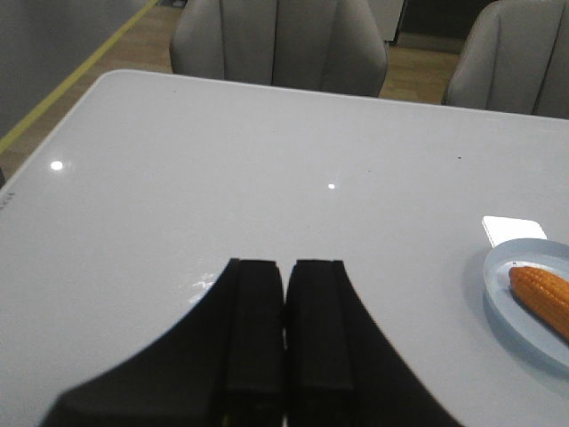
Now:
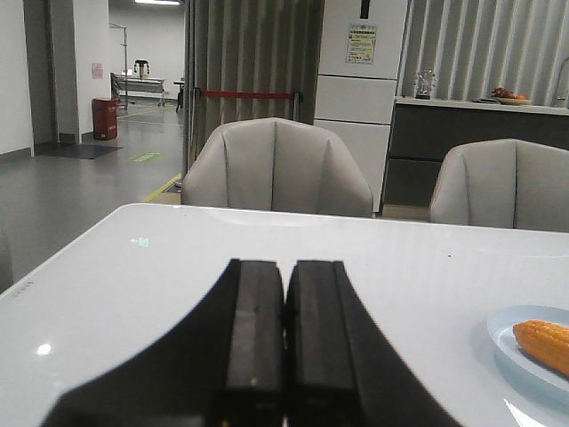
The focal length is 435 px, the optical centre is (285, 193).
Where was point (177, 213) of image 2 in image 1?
[166, 87]
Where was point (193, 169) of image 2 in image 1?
[183, 17]
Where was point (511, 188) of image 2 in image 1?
[545, 57]
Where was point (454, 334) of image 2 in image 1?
[448, 270]
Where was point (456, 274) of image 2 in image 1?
[463, 184]
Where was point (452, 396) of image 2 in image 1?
[434, 350]
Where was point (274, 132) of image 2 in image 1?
out of view
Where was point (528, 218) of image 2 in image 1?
[554, 93]
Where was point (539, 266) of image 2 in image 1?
[552, 173]
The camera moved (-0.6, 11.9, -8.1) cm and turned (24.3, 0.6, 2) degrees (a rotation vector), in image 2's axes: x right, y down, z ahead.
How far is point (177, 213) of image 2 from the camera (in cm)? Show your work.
Same point in image 1: (166, 87)
Lens distortion: small
Without the rotation = (166, 87) rotated by (-24.3, -0.6, -2) degrees = (162, 279)
Parallax in y = 279 - 213 = 66 px
Pixels from centre = 279 - 193 = 86 px
Depth = (focal length * move down - pixels from centre * move ahead) / parallax = (435 * 11.9 - 86 * (-8.1)) / 66 = (5176.5 - (-696.6)) / 66 = 5873.1 / 66 = 89.0 cm
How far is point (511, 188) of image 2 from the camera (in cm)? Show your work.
Same point in image 1: (545, 57)
Lens distortion: small
Without the rotation = (545, 57) rotated by (-24.3, -0.6, -2) degrees = (527, 238)
Parallax in y = 238 - 188 = 50 px
Pixels from centre = 238 - 193 = 45 px
Depth = (focal length * move down - pixels from centre * move ahead) / parallax = (435 * 11.9 - 45 * (-8.1)) / 50 = (5176.5 - (-364.5)) / 50 = 5541 / 50 = 110.8 cm
